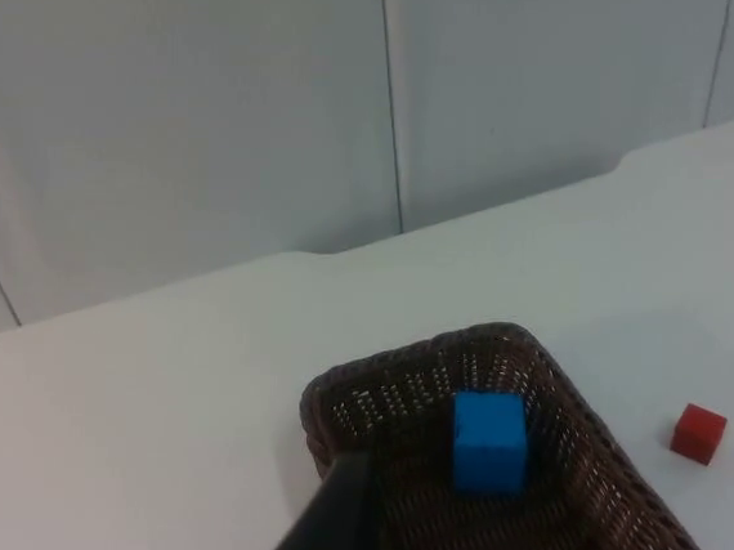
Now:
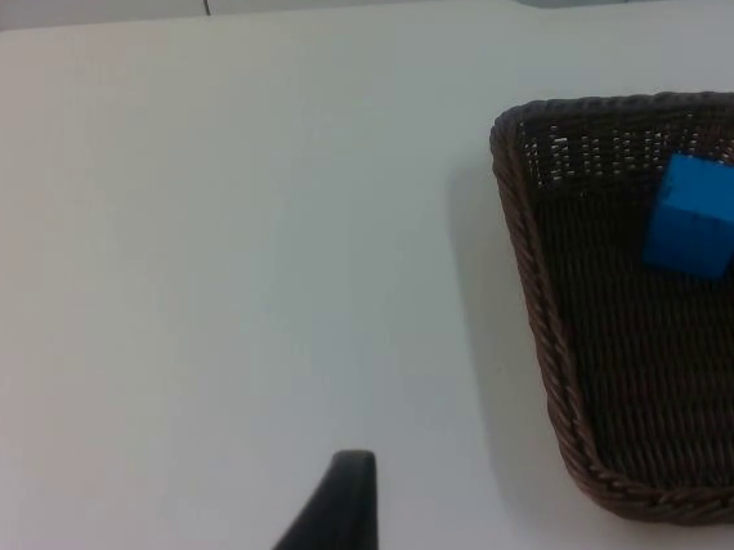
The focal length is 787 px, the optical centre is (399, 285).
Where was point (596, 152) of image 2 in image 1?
[397, 396]
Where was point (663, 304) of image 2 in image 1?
[481, 527]
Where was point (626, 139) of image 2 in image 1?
[418, 379]
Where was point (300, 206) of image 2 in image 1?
[137, 510]
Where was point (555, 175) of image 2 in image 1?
[367, 423]
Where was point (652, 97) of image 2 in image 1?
[429, 342]
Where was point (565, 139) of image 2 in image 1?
[368, 392]
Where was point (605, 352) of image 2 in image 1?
out of view
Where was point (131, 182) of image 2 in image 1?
out of view
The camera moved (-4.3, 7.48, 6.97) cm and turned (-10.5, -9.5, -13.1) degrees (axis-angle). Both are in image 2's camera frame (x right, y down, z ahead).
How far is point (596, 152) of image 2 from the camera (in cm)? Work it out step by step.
Match in image 1: (397, 396)
Lens distortion: small
With the camera's turn undone = (397, 396) rotated by (10.5, 9.5, 13.1) degrees = (518, 264)
Shift in y = 264 − 152 = 112 px
Pixels from centre = 264 − 285 = -21 px
Depth = (focal length × move down − pixels from centre × move ahead) ÷ shift = (787 × 7.48 − (-21) × 6.97) ÷ 112 = (5886.76 − (-146.37)) ÷ 112 = 6033.13 ÷ 112 = 53.9 cm
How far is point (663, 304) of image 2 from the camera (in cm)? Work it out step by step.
Match in image 1: (481, 527)
Lens distortion: small
With the camera's turn undone = (481, 527) rotated by (10.5, 9.5, 13.1) degrees = (569, 408)
Shift in y = 408 − 304 = 104 px
Pixels from centre = 408 − 285 = 123 px
Depth = (focal length × move down − pixels from centre × move ahead) ÷ shift = (787 × 7.48 − 123 × 6.97) ÷ 104 = (5886.76 − 857.31) ÷ 104 = 5029.45 ÷ 104 = 48.4 cm
